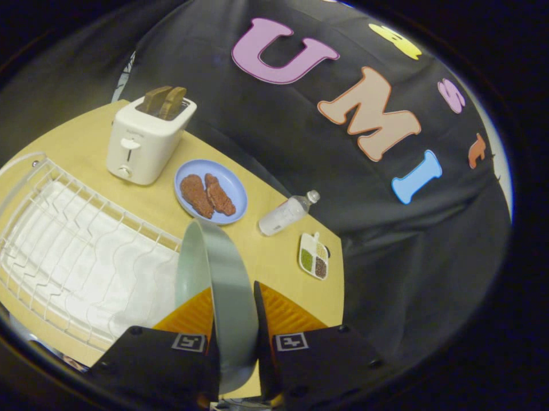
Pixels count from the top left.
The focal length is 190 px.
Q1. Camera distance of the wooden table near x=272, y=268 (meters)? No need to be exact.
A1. About 0.44 m

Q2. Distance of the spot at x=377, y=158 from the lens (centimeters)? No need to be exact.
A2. About 61 cm

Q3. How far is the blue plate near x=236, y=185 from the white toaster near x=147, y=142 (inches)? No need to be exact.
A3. About 11 in

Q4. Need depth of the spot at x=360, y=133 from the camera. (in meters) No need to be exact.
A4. About 0.56 m

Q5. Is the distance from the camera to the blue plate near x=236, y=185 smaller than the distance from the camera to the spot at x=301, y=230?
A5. Yep

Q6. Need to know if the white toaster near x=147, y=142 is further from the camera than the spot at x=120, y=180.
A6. Nope

